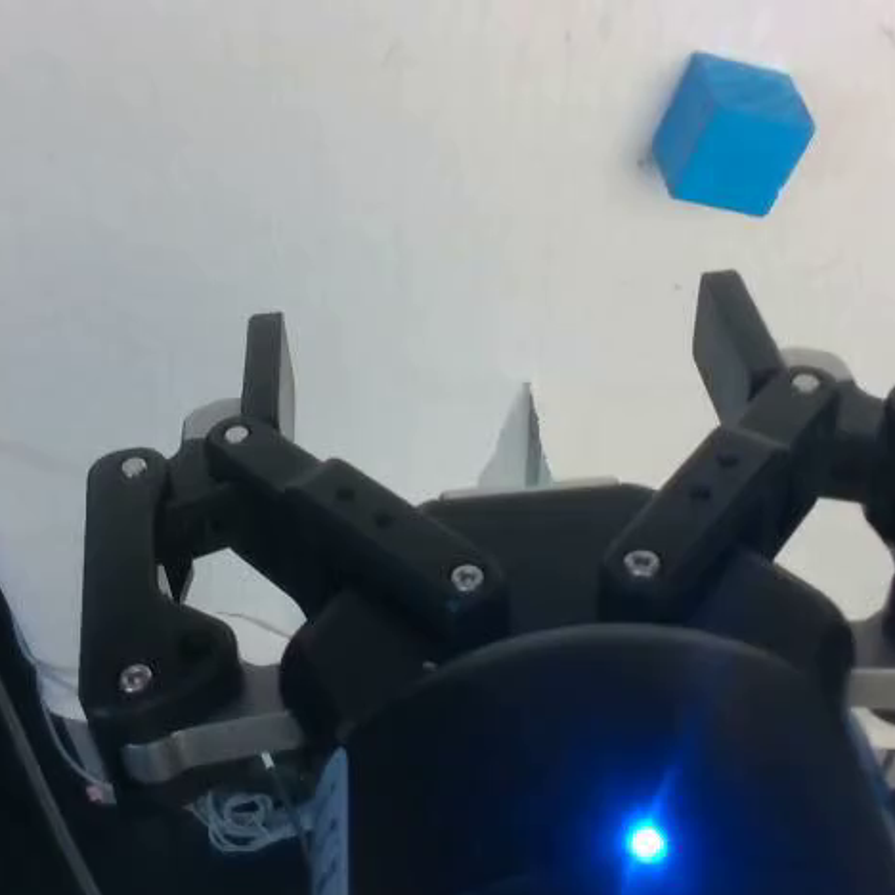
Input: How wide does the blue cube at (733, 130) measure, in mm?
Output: 69mm
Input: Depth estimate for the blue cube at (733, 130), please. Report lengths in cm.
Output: 51cm
